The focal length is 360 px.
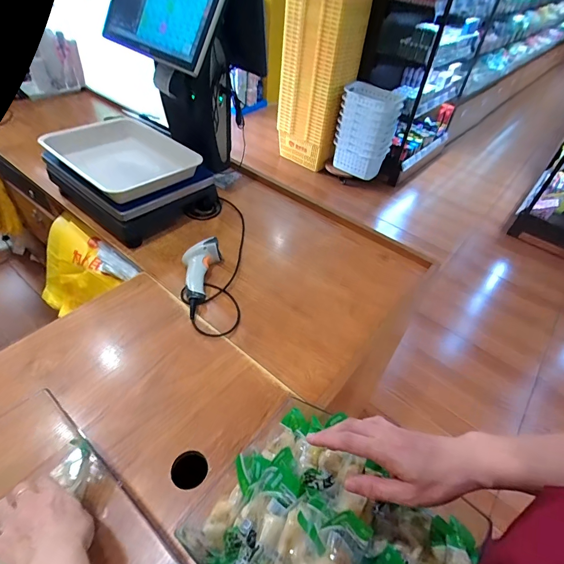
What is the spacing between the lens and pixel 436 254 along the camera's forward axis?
243.5cm

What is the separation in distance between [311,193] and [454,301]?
1.23m

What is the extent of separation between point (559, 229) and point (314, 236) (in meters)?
2.04

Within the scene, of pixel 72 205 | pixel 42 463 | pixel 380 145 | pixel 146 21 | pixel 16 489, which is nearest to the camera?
pixel 16 489

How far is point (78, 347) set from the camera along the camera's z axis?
0.65m

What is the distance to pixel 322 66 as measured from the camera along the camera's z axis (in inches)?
95.38

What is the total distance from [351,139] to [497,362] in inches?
65.30

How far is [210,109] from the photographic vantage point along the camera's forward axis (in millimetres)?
897

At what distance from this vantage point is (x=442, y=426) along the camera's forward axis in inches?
58.63

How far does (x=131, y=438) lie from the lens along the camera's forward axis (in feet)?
1.80

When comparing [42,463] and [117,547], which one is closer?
[117,547]

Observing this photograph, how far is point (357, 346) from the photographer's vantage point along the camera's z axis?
2.257 ft

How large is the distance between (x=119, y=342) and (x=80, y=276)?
0.39 m

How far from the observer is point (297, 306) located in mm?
755

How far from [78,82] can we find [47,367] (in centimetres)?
143.1

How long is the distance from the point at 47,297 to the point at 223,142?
2.458 feet

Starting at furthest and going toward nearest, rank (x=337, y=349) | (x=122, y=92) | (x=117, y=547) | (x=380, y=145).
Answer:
(x=380, y=145) → (x=122, y=92) → (x=337, y=349) → (x=117, y=547)

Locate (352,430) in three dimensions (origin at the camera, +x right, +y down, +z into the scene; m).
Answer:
(0.069, 0.147, 0.352)

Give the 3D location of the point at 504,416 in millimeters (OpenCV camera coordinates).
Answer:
(993, 600, 1591)

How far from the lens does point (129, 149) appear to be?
93.3cm

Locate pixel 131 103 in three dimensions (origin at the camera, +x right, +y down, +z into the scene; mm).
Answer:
(-710, -839, 1680)

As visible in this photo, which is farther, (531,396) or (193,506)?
(531,396)
